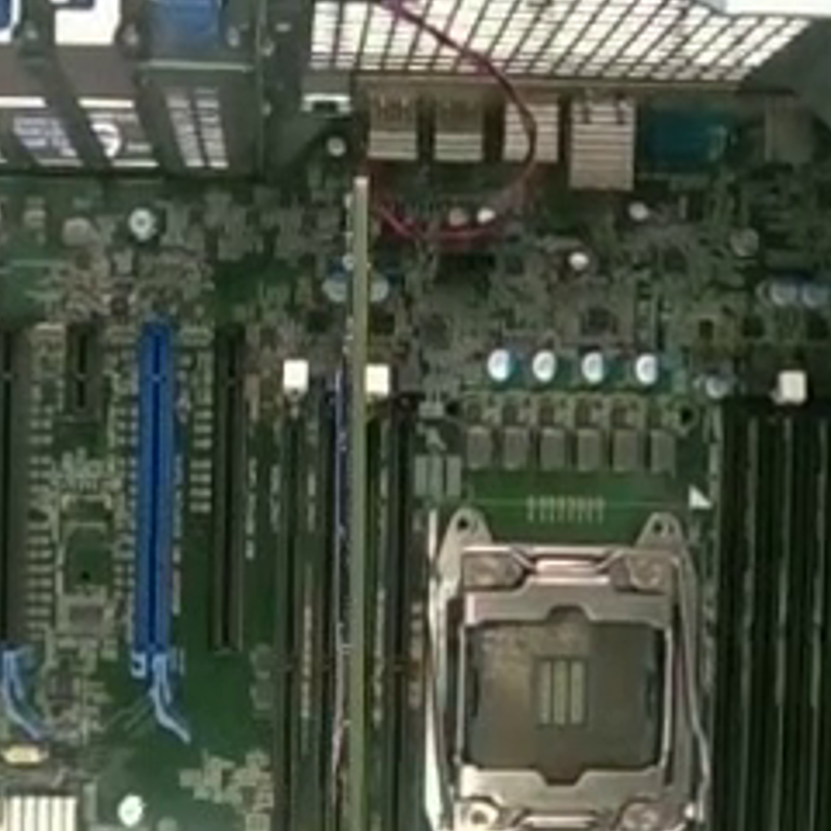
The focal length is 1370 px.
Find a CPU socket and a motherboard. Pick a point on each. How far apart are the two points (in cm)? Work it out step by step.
CPU socket: at (562, 649), depth ≈ 38.7 cm
Motherboard: at (417, 465), depth ≈ 38.8 cm
Offset in the image plane ≈ 6.6 cm
Depth offset = 38.8 - 38.7 = 0.1 cm
Distance = sqrt(offset in the image plane^2 + depth offset^2) = sqrt(6.6^2 + 0.1^2) = 6.6 cm
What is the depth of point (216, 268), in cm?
38.7
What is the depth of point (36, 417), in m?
0.386
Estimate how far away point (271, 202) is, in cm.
38.7
